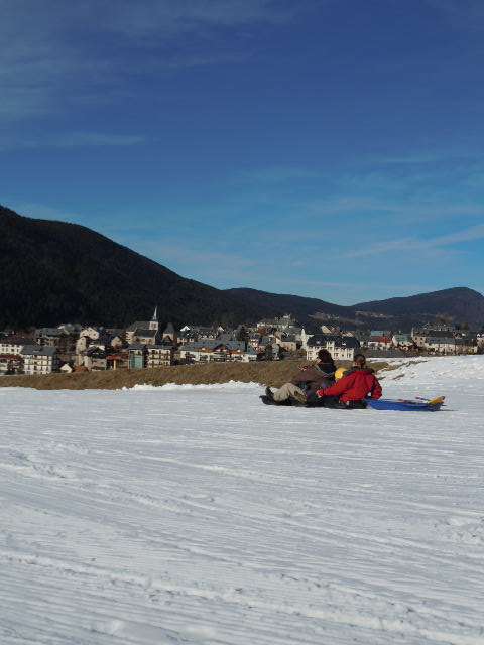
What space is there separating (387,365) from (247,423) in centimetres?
2324

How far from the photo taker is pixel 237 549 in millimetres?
4434

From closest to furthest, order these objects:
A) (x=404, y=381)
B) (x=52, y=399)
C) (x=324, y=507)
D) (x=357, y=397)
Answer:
(x=324, y=507), (x=357, y=397), (x=52, y=399), (x=404, y=381)

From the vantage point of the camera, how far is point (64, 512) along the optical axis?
207 inches

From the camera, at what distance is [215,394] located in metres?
22.1

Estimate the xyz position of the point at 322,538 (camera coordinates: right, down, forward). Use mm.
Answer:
(573, 1547, 4770)

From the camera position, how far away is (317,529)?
502 centimetres

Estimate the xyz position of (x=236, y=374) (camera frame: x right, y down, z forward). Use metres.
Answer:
(-0.29, 2.71, 34.75)

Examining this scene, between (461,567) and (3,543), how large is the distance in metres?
2.93

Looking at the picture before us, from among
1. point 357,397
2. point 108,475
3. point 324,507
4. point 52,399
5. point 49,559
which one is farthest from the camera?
point 52,399

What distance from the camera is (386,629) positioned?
3236mm

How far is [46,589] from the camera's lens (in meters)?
3.61

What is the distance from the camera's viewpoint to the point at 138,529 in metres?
4.86

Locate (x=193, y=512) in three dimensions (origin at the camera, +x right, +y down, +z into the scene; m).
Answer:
(-0.40, 1.55, 5.45)

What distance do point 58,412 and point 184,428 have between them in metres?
4.20

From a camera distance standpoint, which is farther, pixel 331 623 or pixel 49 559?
pixel 49 559

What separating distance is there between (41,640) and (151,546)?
1438 mm

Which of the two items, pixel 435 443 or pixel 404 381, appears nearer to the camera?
pixel 435 443

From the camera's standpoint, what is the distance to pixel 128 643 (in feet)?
9.87

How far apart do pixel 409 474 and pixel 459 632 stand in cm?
435

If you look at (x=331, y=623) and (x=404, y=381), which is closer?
(x=331, y=623)

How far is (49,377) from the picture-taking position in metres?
40.2

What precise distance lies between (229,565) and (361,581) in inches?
31.4
